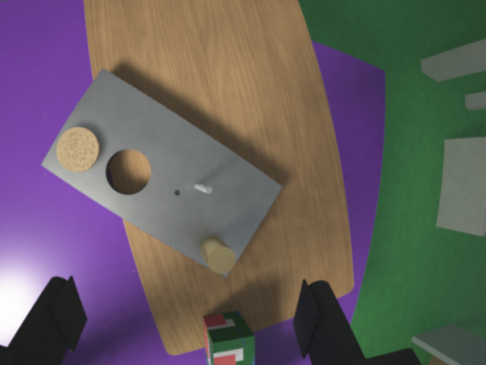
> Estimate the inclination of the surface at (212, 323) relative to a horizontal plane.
90 degrees
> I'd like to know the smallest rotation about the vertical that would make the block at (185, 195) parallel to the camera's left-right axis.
33 degrees
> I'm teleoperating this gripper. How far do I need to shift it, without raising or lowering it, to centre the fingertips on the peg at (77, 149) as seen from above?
10.6 centimeters
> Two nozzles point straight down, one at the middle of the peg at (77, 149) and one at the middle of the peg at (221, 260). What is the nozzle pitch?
16.0 centimeters
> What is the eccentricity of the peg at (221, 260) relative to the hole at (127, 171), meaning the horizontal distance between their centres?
11.0 centimeters
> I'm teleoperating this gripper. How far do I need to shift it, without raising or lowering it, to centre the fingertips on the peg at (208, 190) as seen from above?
4.4 centimeters
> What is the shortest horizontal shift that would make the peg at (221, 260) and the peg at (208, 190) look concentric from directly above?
6.3 centimeters
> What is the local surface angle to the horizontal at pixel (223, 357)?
0 degrees
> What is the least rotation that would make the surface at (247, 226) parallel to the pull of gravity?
90 degrees
